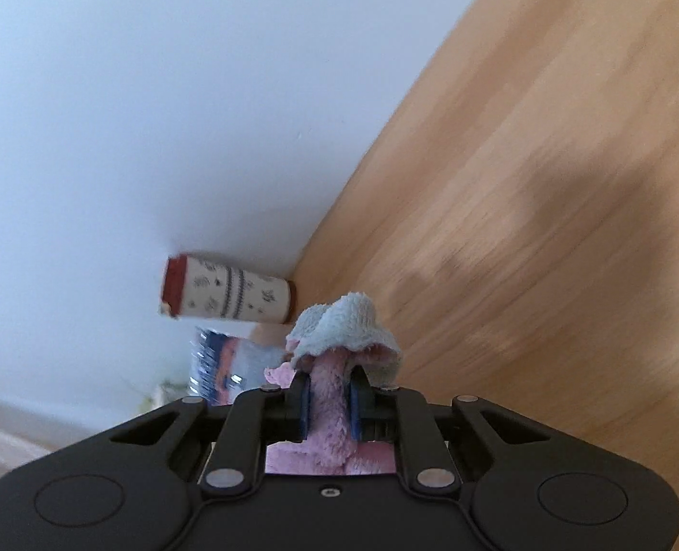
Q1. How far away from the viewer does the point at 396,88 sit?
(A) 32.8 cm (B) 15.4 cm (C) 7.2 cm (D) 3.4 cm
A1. A

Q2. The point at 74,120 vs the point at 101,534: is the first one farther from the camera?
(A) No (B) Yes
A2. B

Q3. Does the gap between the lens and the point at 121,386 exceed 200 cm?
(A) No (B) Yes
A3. A

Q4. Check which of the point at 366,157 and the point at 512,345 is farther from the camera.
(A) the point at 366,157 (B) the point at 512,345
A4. A

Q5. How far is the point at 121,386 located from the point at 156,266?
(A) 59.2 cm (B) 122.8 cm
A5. A

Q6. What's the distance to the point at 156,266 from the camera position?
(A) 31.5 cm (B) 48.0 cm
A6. B

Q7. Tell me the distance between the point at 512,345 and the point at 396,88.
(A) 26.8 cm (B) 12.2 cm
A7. A

